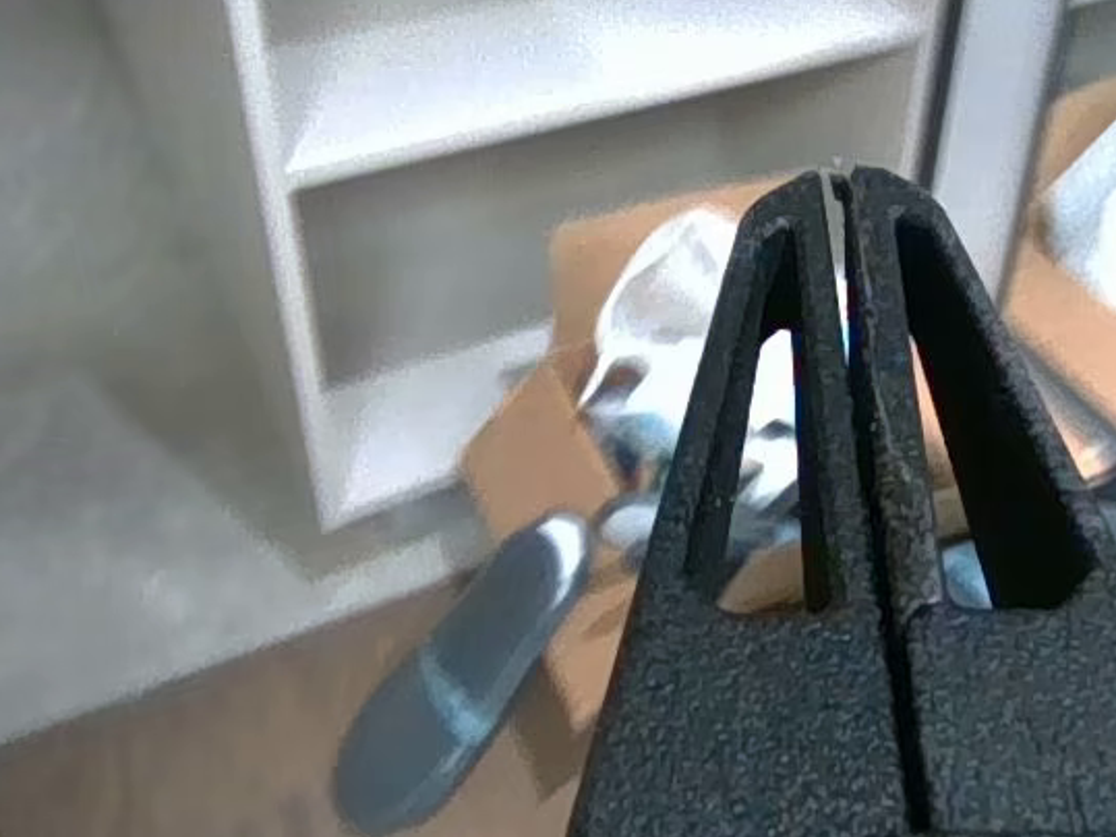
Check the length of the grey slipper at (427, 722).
281mm.
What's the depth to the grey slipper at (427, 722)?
972mm.
